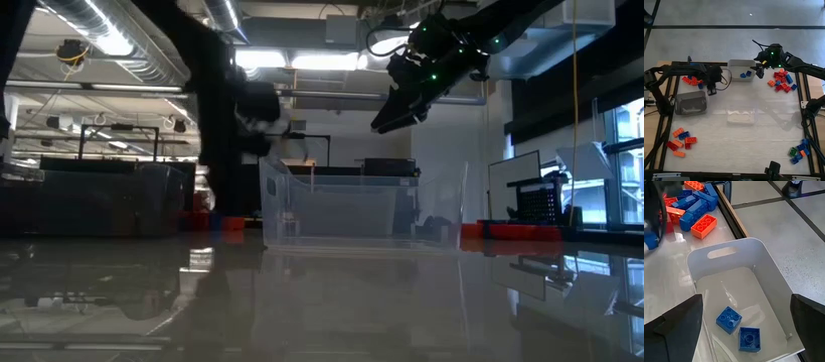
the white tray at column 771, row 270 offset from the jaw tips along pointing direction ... 6.9 inches.
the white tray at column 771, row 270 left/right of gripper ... Right.
